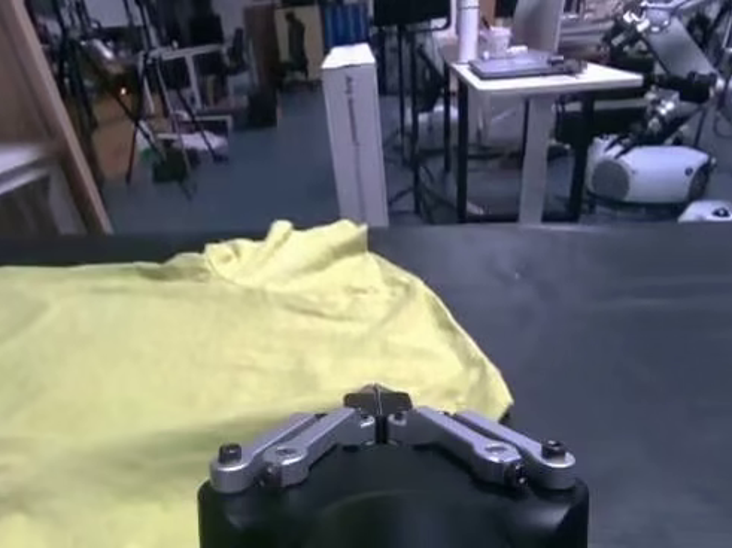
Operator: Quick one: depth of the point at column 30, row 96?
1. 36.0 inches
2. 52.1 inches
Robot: 2. 52.1 inches
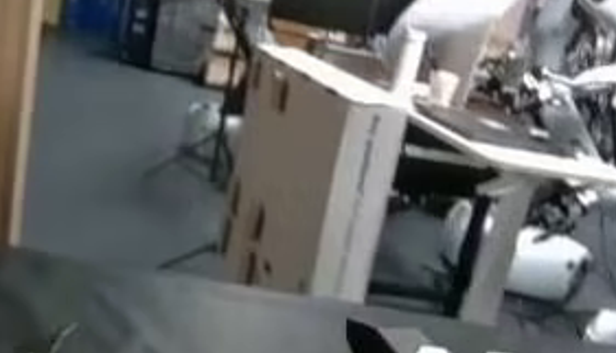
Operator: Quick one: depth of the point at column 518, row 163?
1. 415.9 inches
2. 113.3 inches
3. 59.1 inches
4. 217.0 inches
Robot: 3. 59.1 inches
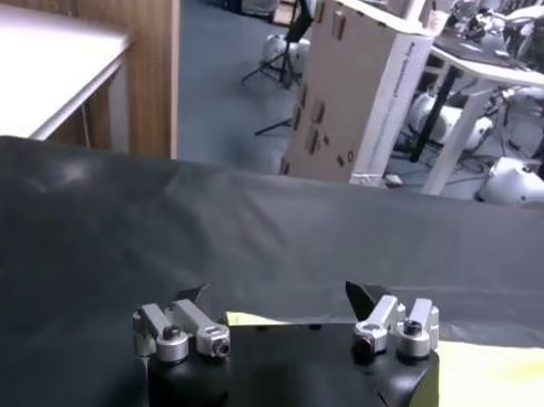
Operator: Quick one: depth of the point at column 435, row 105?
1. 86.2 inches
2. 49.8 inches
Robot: 1. 86.2 inches
